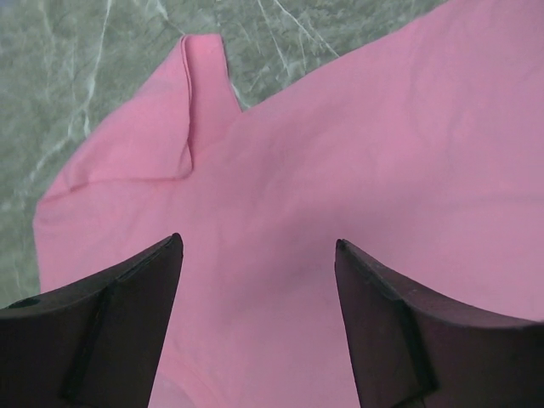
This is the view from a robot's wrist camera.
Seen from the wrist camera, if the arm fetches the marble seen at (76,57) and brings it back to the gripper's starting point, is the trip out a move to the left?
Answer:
yes
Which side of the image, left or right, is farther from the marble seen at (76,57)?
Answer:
right
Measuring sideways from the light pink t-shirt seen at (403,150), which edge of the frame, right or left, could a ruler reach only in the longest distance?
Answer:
left
